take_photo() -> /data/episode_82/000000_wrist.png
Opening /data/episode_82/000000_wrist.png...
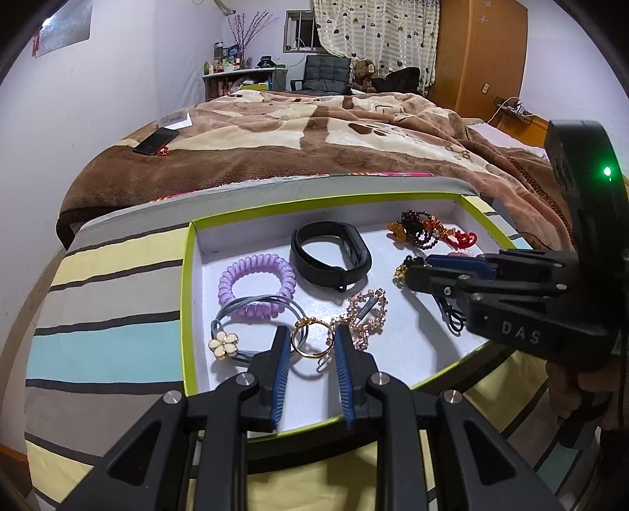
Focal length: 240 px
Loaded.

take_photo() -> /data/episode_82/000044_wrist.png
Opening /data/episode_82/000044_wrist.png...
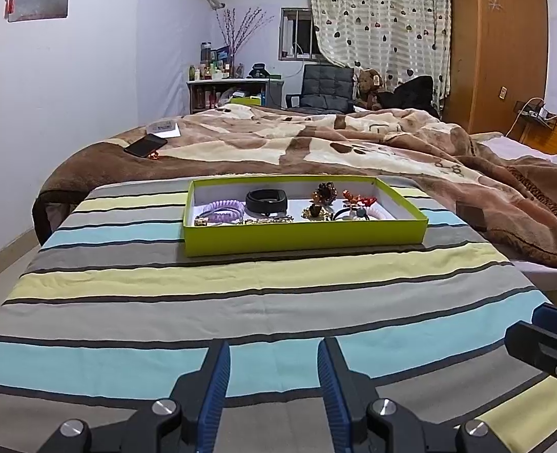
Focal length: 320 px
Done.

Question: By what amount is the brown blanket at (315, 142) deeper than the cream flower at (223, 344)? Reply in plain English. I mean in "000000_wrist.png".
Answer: The brown blanket at (315, 142) is farther from the camera than the cream flower at (223, 344) by 45.0 centimeters.

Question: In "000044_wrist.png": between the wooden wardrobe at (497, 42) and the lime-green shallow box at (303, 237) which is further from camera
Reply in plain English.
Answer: In terms of distance to the camera, between the wooden wardrobe at (497, 42) and the lime-green shallow box at (303, 237) the larger belongs to the wooden wardrobe.

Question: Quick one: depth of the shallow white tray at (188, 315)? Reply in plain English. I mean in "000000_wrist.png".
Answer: Looking through the camera, the shallow white tray at (188, 315) is about 11.8 centimeters away.

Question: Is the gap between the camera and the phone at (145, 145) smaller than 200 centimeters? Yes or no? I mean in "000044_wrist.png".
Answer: yes

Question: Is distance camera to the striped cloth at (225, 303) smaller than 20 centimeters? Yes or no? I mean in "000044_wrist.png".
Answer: no

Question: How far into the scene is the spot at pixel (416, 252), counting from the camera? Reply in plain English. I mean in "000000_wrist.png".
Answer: Seen from the camera, the spot at pixel (416, 252) lies at a depth of 20.0 centimeters.

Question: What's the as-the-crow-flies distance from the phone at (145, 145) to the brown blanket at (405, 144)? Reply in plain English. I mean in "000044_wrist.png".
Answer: The distance of the phone at (145, 145) from the brown blanket at (405, 144) is about 94.8 centimeters.

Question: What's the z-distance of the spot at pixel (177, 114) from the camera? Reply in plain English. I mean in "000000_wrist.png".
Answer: The spot at pixel (177, 114) appears at a camera distance of 61.5 centimeters.

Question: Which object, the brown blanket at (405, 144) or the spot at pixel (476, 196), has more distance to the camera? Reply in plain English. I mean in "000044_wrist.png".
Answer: Of the brown blanket at (405, 144) and the spot at pixel (476, 196), the more distant from the viewpoint is the brown blanket at (405, 144).

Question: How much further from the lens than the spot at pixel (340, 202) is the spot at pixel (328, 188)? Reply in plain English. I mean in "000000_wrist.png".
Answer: Taking the spot at pixel (340, 202) as the reference, the spot at pixel (328, 188) is farther away by 6.2 centimeters.

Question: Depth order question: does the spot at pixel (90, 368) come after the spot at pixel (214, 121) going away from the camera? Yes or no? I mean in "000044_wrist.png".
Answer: no

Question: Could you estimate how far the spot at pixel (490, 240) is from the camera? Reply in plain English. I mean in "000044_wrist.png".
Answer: The range from the camera to the spot at pixel (490, 240) is 57.5 centimeters.

